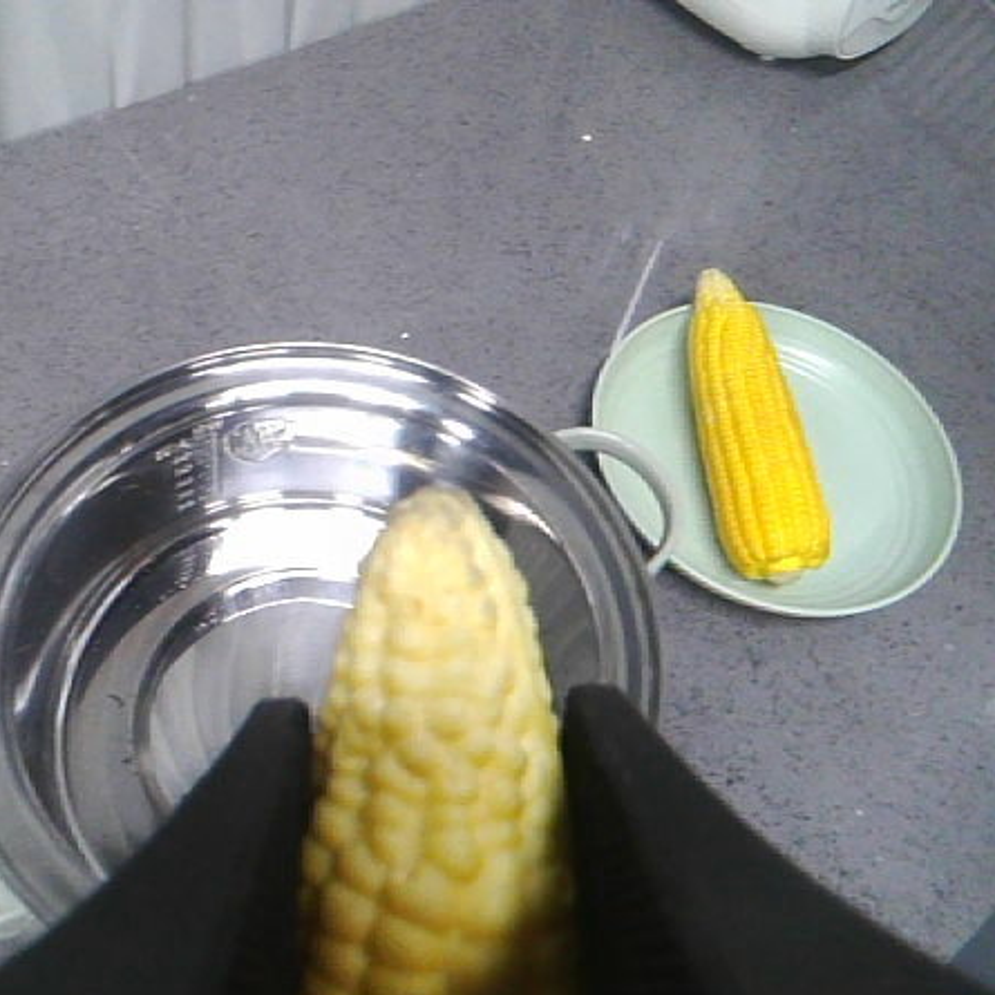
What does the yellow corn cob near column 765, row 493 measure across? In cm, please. 5.0
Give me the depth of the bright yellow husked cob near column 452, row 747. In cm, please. 10.0
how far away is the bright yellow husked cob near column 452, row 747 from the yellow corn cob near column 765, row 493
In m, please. 0.470
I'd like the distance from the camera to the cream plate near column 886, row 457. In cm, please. 61.1
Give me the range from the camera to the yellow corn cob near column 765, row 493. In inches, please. 21.3
